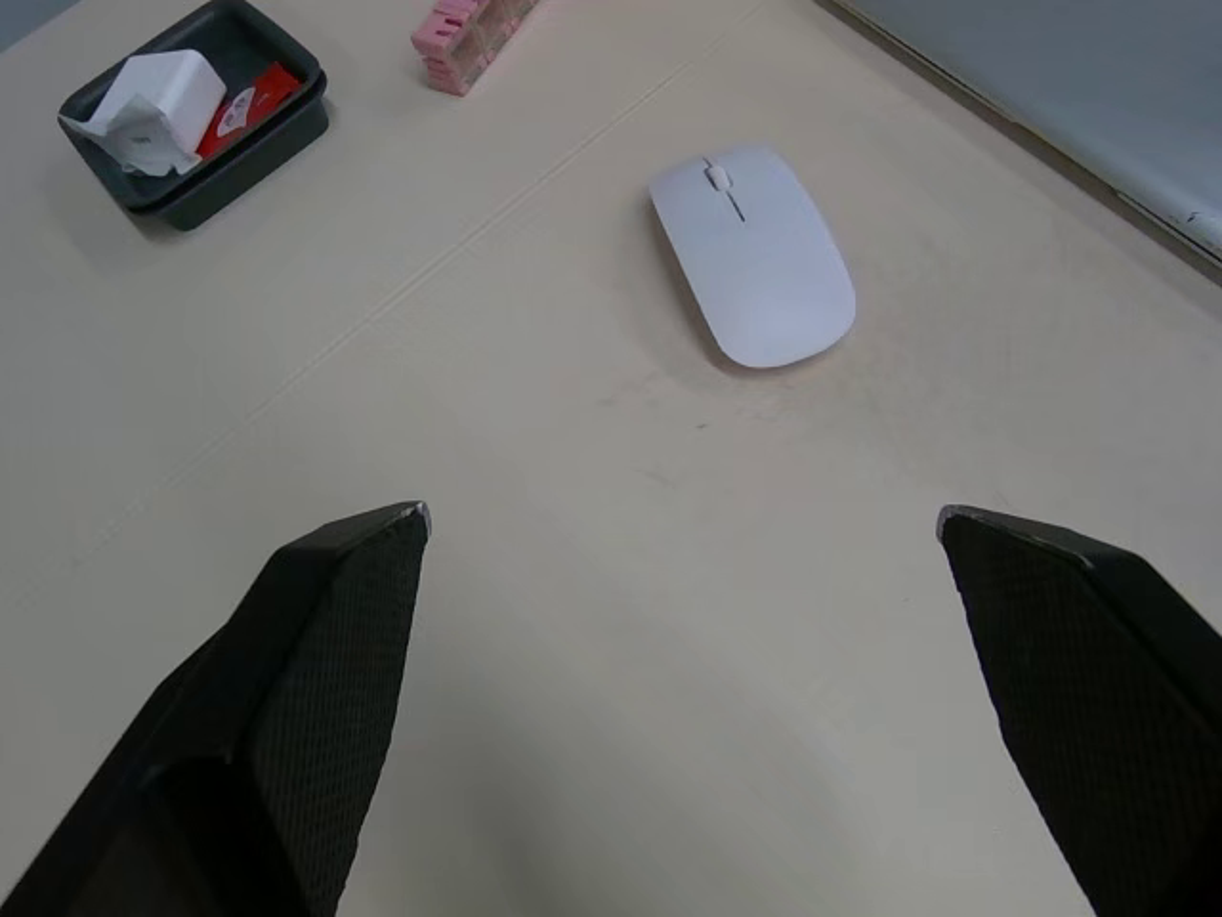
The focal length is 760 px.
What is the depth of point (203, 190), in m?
0.370
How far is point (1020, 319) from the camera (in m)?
0.260
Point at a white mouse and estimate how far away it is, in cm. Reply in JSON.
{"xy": [749, 234], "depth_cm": 28.8}
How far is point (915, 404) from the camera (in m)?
0.255
